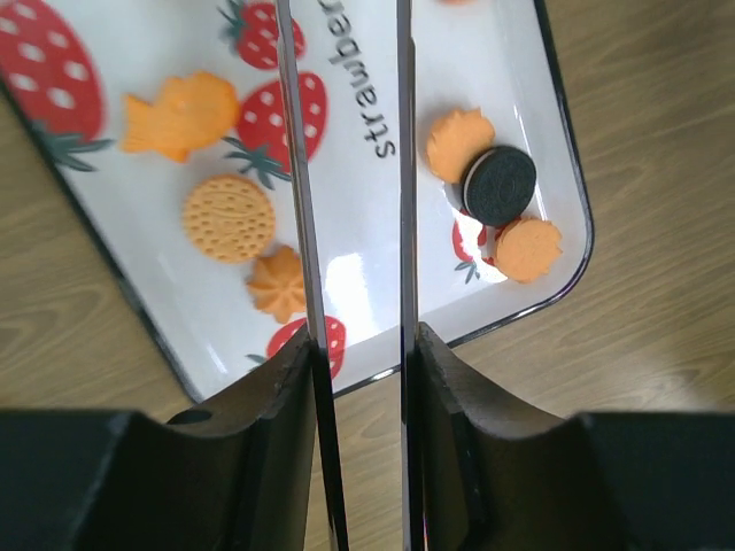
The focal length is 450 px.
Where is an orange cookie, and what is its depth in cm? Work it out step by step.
Location: (227, 211)
Edge pixels: (197, 185), (262, 250)
Span in the image = √((262 - 197)² + (250 - 185)²) = 92 px
Actual span ≈ 4.8 cm
Distance from the camera = focal length × actual span / span in the image = 450 × 4.8 / 92 = 23.5 cm
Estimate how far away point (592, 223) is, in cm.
27.2
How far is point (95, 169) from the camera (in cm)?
23.1
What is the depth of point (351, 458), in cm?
31.5
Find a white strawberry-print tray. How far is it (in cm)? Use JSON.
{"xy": [72, 54], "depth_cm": 21.7}
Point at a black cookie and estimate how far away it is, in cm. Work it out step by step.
Location: (498, 184)
Edge pixels: (481, 221), (517, 149)
Span in the image = √((517 - 481)² + (221 - 149)²) = 80 px
Actual span ≈ 4.3 cm
Distance from the camera = focal length × actual span / span in the image = 450 × 4.3 / 80 = 24.2 cm
